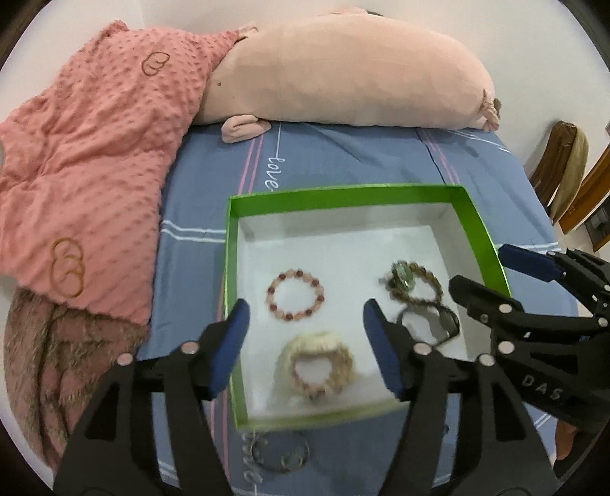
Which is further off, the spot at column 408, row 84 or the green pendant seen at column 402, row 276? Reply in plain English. As for the spot at column 408, row 84 and the green pendant seen at column 402, row 276, the farther away is the spot at column 408, row 84.
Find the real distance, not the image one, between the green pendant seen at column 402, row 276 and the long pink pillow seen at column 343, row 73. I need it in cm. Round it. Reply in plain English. As the crow flies, the green pendant seen at column 402, row 276 to the long pink pillow seen at column 343, row 73 is 31 centimeters.
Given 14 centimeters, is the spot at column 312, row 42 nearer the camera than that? no
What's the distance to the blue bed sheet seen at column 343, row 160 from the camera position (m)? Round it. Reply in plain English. Looking through the camera, the blue bed sheet seen at column 343, row 160 is about 0.34 meters away.
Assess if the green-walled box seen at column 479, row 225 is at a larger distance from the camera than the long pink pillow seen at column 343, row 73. no
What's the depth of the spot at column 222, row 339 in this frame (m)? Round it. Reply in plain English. From the lens, the spot at column 222, row 339 is about 0.08 meters away.
